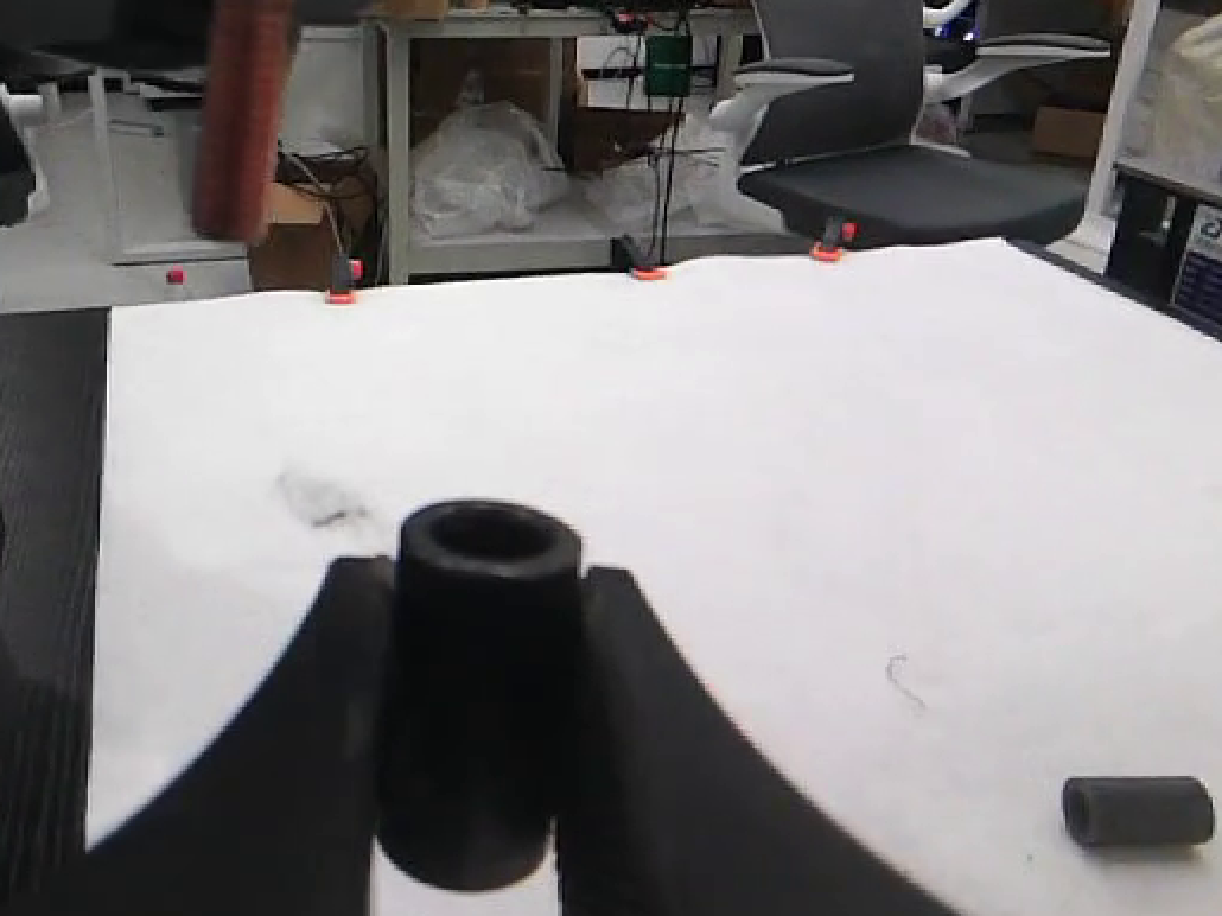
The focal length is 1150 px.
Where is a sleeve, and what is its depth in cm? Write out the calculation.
Position in the image: (480, 696)
Opposite edges: (461, 891), (502, 502)
Size in pixels = √((502 − 461)² + (891 − 502)²) = 391 px
Physical size ≈ 3.8 cm
Depth = focal length × physical size / size in pixels = 1150 × 3.8 / 391 = 11.2 cm
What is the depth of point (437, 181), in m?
2.394
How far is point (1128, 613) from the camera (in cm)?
41.3
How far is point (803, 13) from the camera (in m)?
2.061
